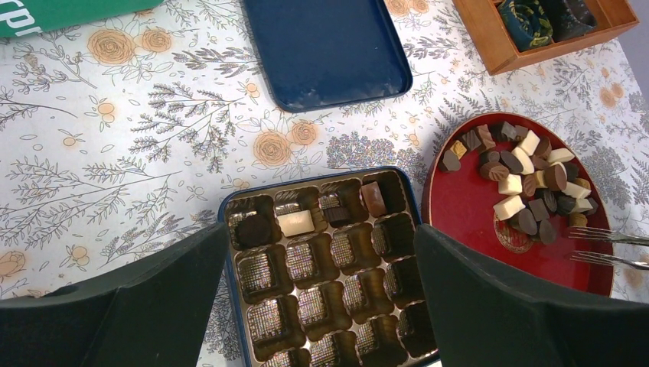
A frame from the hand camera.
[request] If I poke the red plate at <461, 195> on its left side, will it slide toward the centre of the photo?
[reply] no
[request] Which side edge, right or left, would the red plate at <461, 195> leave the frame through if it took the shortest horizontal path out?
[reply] right
